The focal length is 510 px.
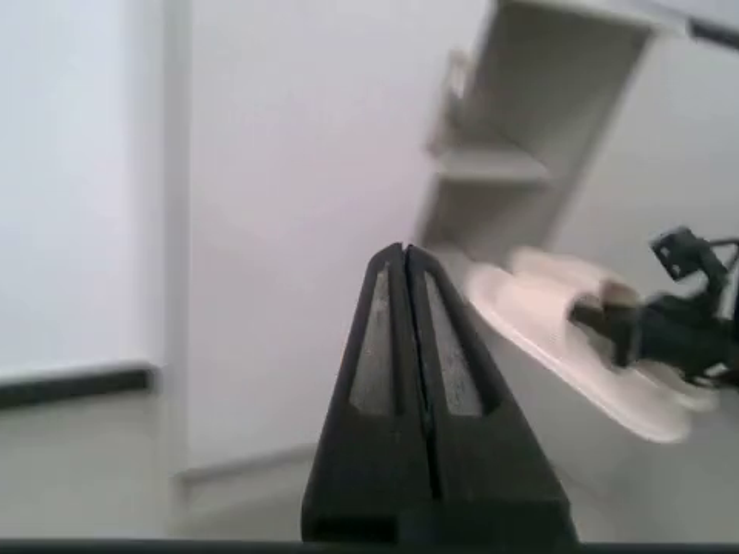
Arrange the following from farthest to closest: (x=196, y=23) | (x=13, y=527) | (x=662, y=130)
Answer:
(x=13, y=527) > (x=662, y=130) > (x=196, y=23)

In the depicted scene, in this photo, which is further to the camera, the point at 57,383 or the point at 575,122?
the point at 57,383

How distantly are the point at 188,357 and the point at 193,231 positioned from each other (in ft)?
0.448

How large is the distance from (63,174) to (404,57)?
0.417m

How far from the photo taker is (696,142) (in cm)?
49.9

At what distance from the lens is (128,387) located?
806mm

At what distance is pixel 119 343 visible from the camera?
71.2cm

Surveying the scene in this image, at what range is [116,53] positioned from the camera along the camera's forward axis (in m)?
0.520

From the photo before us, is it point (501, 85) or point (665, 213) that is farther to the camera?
point (501, 85)

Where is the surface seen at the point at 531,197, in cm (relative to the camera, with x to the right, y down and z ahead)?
(20.9, -10.4, 65.6)

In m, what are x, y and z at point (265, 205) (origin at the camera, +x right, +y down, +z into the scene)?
(-0.085, -0.058, 0.405)

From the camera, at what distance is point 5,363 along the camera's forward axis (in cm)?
65.5

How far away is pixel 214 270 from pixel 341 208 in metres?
0.120

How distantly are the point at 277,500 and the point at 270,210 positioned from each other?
47.2cm

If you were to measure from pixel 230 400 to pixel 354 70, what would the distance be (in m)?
0.350

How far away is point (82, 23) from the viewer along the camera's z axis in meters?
0.497

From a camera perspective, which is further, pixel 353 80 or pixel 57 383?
pixel 57 383

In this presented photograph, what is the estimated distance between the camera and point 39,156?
0.541m

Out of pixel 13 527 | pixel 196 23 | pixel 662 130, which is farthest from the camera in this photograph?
pixel 13 527

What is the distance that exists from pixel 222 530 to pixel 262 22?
63.9 cm

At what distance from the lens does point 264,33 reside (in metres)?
0.331

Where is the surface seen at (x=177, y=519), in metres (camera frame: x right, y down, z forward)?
(-0.275, 0.345, 0.700)

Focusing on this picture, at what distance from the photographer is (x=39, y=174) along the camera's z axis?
1.805ft
